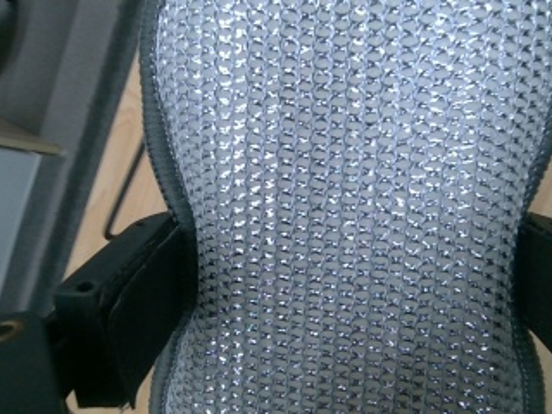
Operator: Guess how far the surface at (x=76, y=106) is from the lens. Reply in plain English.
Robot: From where the picture was taken, the surface at (x=76, y=106) is about 132 cm away.
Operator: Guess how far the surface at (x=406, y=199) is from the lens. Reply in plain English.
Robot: From where the picture was taken, the surface at (x=406, y=199) is about 7 cm away.
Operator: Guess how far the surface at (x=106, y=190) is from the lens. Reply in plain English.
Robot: From where the picture was taken, the surface at (x=106, y=190) is about 39 cm away.
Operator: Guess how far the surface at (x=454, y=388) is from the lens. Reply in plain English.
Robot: From where the picture was taken, the surface at (x=454, y=388) is about 8 cm away.
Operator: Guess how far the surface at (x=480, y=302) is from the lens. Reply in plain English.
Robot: From where the picture was taken, the surface at (x=480, y=302) is about 8 cm away.
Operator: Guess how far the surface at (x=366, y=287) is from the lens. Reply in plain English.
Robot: From where the picture was taken, the surface at (x=366, y=287) is about 8 cm away.
